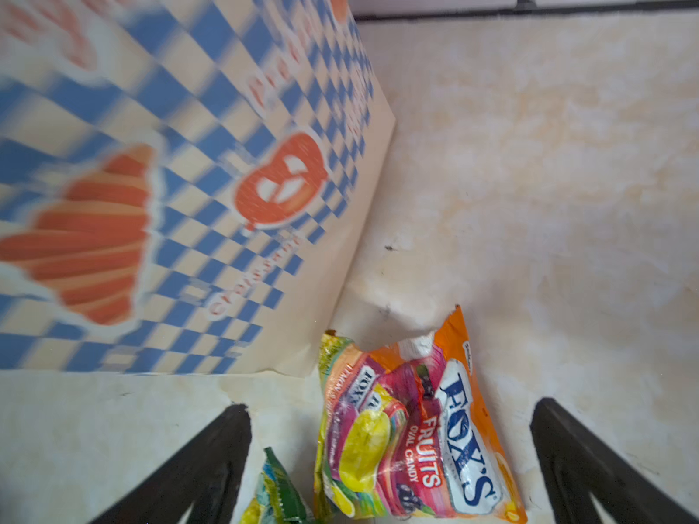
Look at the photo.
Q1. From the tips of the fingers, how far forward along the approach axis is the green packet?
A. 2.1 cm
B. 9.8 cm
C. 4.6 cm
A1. C

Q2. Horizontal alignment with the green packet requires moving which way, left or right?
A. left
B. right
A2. A

